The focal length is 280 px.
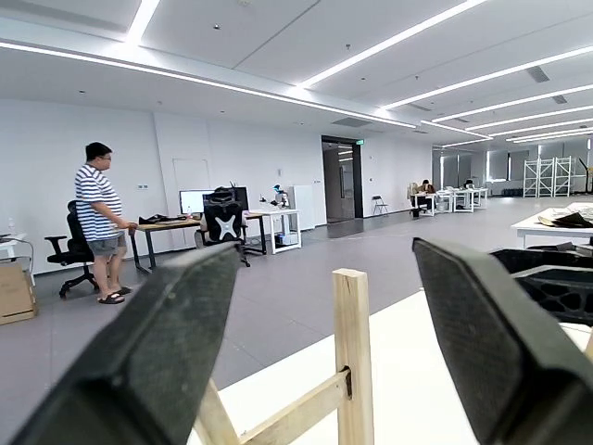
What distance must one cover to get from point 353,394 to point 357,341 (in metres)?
0.042

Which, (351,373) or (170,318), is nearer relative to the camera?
(170,318)

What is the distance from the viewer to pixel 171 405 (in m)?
0.056

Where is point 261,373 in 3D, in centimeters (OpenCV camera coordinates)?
(-7.5, 22.7, 47.1)

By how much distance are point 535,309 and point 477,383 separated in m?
0.021

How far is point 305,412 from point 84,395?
178 millimetres

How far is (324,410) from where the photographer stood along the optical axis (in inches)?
7.94

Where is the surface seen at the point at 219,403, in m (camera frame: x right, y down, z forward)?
(-0.049, 0.093, 0.157)

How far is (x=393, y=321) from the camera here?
61.3 centimetres

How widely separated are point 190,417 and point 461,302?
0.068 metres

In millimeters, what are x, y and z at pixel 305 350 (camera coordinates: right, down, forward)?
(-2, 215, 533)

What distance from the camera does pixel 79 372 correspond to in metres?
0.043

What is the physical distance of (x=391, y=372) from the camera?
1.499ft

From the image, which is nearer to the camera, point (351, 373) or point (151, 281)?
point (151, 281)

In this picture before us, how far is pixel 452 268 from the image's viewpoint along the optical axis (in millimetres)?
71

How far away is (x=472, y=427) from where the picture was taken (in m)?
0.065

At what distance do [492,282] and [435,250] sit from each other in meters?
0.019

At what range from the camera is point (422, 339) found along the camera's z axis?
0.539 m

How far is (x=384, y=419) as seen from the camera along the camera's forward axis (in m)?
0.374

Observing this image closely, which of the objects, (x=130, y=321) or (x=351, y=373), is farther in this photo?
(x=351, y=373)
